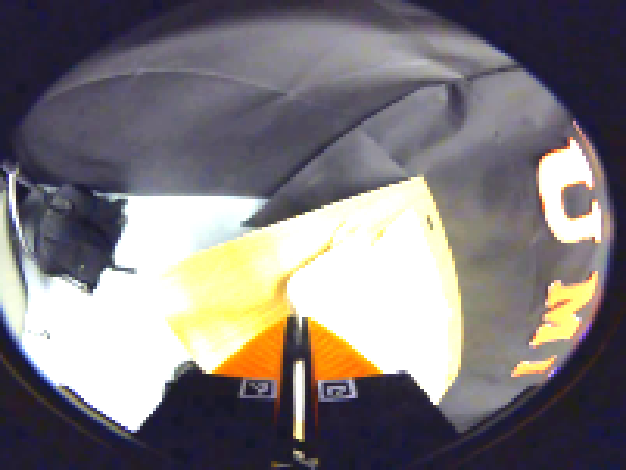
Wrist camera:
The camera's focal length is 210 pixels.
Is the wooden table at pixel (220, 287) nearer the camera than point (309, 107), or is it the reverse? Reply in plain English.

Of point (309, 107) and the wooden table at pixel (220, 287), the one nearer the lens is the wooden table at pixel (220, 287).

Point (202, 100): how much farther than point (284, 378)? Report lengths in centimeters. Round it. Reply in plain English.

Subtracting the depth of point (284, 378) from that of point (202, 100) gives 26 centimeters.

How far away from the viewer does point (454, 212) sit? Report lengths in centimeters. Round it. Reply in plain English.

Point (454, 212) is at a depth of 63 centimeters.

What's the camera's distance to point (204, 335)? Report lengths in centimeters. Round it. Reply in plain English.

The depth of point (204, 335) is 15 centimeters.

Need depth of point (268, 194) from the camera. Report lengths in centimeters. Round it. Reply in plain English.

From where the picture was taken, point (268, 194) is about 101 centimeters away.

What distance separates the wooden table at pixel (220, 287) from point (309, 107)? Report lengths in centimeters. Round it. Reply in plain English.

Taking depth into account, the wooden table at pixel (220, 287) and point (309, 107) are 52 centimeters apart.

